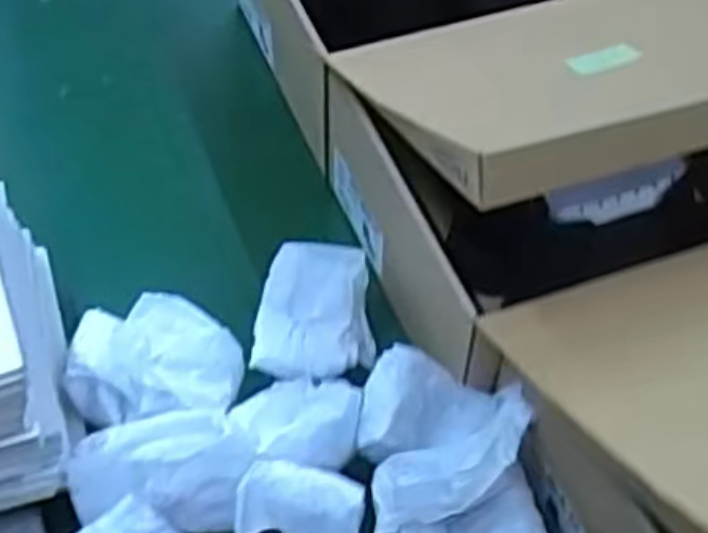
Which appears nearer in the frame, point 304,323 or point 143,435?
point 143,435

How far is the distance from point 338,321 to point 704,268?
24.3cm

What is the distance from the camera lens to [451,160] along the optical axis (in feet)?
1.783

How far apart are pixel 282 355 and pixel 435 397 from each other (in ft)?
0.370

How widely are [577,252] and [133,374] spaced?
361mm

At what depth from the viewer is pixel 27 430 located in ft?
1.763

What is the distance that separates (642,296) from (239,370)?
0.863 ft

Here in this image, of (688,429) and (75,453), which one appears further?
(75,453)

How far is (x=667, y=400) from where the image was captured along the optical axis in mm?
510

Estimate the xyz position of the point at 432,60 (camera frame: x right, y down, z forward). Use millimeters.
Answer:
(58, -153, 748)

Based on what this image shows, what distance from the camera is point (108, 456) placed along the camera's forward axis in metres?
0.581

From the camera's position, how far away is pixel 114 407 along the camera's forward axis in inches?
24.84

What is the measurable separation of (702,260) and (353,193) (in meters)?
0.292

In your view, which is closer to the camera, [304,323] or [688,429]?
[688,429]

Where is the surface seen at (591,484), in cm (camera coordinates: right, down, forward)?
(13.8, 12.7, 57.4)

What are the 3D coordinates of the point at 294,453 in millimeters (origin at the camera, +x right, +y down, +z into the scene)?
(-36, 113, 594)

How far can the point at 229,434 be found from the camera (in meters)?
0.574

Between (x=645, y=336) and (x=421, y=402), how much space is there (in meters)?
0.143

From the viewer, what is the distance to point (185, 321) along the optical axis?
0.648 m

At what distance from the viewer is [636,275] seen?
60.6 centimetres

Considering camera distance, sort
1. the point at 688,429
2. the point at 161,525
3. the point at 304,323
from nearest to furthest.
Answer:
the point at 688,429 < the point at 161,525 < the point at 304,323

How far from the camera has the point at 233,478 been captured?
1.908 ft

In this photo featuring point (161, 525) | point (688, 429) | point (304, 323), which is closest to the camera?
point (688, 429)
